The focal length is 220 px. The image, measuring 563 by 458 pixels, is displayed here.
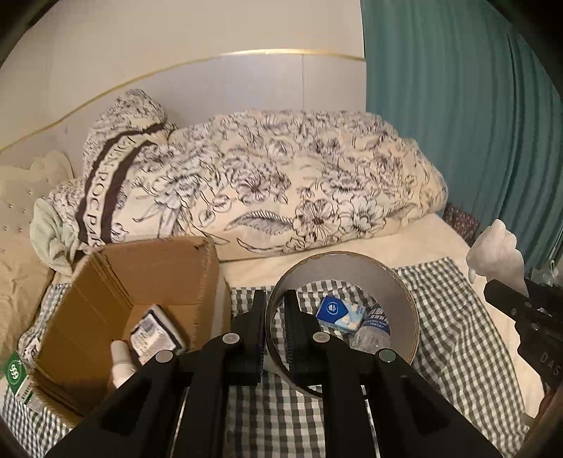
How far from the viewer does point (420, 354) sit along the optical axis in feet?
0.83

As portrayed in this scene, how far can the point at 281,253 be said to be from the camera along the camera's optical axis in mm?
458

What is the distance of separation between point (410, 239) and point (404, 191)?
126 millimetres

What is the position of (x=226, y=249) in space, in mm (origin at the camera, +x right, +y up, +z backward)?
(-92, -16, -428)

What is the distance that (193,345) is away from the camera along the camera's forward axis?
0.16m

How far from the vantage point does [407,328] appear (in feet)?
0.36

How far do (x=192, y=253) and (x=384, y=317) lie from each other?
28.6cm

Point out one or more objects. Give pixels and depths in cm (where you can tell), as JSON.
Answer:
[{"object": "teal curtain", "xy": [457, 106]}, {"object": "clear water bottle", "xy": [373, 328]}, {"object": "pale headboard", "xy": [246, 78], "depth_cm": 82.9}, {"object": "rumpled floral duvet", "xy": [282, 183], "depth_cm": 44.6}, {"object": "green-and-white packet", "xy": [16, 379]}, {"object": "checked cloth", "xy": [450, 317], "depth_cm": 27.8}]

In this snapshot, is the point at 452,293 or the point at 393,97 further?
the point at 393,97

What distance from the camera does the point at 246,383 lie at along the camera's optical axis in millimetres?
66

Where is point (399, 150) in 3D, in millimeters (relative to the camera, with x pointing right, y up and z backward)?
(380, 271, -528)

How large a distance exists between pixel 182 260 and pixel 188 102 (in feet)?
3.25

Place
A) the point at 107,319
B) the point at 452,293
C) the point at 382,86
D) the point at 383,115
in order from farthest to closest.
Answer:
the point at 383,115
the point at 382,86
the point at 452,293
the point at 107,319

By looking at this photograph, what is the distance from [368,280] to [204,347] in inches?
5.04

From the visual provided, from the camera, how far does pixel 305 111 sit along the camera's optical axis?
2.070ft

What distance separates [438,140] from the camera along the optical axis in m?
1.01

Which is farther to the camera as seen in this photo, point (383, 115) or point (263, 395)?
point (383, 115)

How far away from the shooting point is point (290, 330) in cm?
8.4
